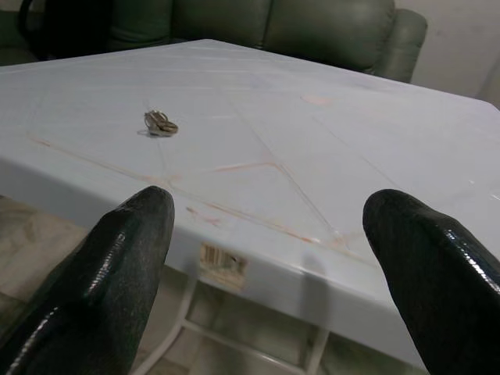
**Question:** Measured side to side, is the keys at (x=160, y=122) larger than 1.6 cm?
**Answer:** yes

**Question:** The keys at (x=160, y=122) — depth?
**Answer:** approx. 31.8 cm

